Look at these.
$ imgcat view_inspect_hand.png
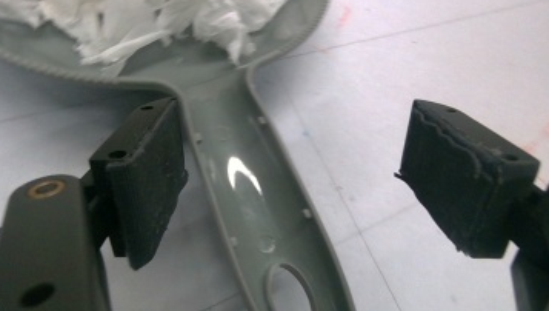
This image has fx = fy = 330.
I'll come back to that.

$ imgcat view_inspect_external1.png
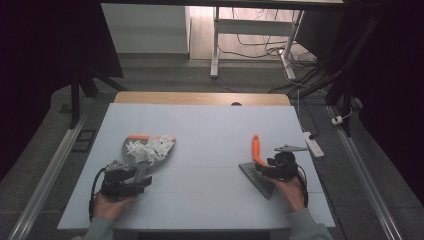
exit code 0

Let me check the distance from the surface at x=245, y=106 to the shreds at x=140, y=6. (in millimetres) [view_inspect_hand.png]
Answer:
48mm
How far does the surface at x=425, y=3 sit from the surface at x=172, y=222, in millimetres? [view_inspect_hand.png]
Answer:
206mm
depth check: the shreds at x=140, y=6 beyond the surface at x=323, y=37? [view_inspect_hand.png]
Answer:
Nope
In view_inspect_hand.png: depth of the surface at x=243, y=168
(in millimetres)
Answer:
99mm
